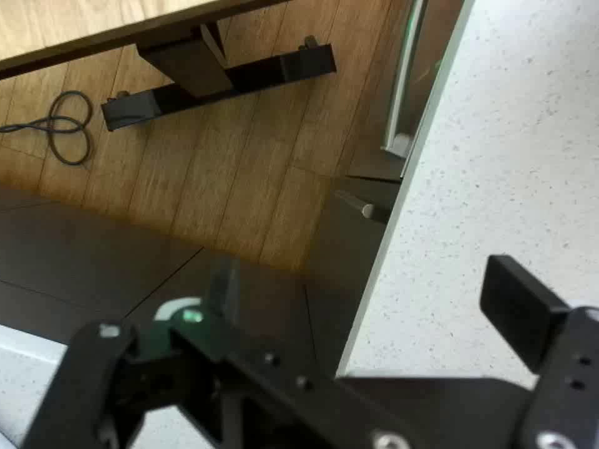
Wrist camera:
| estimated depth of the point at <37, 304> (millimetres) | 566 |
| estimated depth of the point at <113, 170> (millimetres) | 1325 |
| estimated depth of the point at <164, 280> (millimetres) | 859 |
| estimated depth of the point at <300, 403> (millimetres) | 79 |
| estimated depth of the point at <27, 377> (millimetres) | 432 |
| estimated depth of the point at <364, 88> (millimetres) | 1339 |
